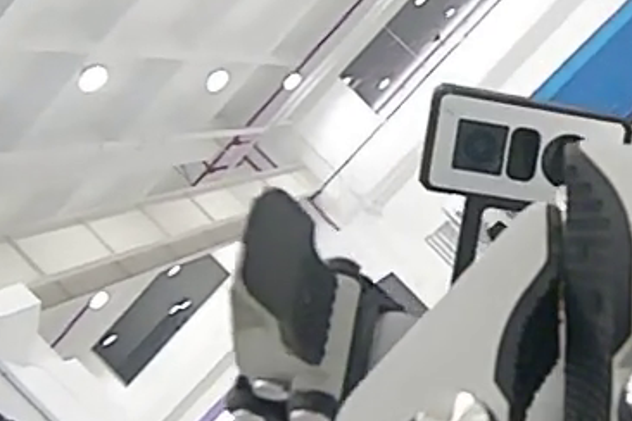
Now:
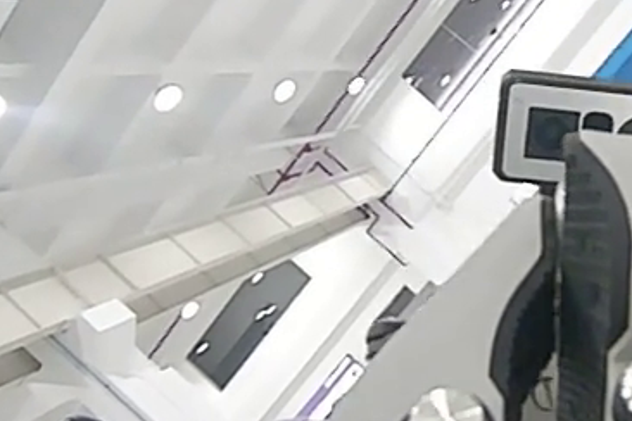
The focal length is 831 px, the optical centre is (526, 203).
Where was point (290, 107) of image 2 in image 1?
[222, 98]
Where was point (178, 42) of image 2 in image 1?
[109, 22]
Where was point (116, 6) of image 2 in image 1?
out of view
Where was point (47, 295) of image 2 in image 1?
out of view
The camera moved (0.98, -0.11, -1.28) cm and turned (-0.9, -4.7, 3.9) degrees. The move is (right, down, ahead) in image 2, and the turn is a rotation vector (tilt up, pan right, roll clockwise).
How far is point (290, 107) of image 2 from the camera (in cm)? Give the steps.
In image 1: (222, 98)
Lens distortion: small
With the camera's turn undone = (222, 98) rotated by (0.9, 4.7, -3.9) degrees = (290, 106)
Shift in y = 106 - 107 = -1 px, too small to triangulate
Depth ≈ 651.4 cm
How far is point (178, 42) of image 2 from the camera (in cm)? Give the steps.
In image 1: (109, 22)
Lens distortion: too large to triangulate
Depth ≈ 509.4 cm
